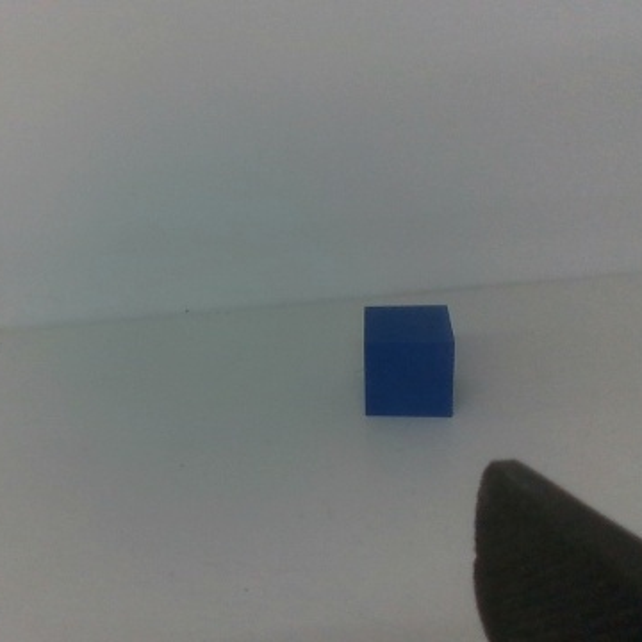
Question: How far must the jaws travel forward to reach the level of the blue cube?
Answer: about 32.6 centimetres

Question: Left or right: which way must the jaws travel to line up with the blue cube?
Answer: right

